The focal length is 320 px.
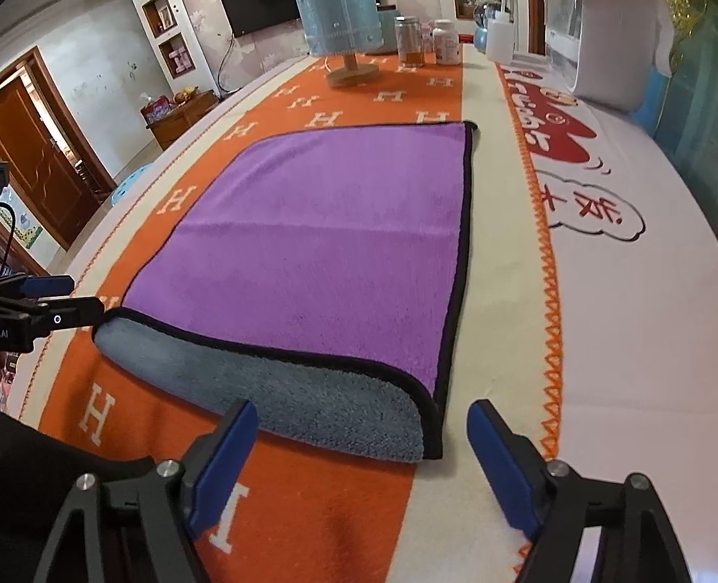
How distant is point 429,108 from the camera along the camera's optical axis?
37.3cm

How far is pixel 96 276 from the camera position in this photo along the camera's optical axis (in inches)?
11.93

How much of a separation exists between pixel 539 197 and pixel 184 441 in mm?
333

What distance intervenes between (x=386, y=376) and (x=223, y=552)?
0.464 ft

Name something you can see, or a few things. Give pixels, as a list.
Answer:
- white appliance (606, 37)
- blue-shaded lamp (340, 16)

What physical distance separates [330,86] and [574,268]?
1.682 ft

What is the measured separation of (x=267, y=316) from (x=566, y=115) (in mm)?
479

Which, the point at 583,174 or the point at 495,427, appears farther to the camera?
the point at 583,174

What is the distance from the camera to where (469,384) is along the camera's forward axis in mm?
162

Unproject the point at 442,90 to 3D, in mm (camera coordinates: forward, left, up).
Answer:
(415, -127, 317)

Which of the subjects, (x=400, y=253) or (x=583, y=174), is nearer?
(x=400, y=253)

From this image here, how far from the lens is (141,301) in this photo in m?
0.24

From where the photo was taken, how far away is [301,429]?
0.15 metres

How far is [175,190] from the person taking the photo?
369mm

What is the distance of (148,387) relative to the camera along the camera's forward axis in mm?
195

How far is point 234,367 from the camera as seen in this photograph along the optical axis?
181 millimetres

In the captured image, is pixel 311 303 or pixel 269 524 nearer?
pixel 269 524

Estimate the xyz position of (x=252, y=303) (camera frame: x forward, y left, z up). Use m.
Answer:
(0.217, 0.075, -0.008)
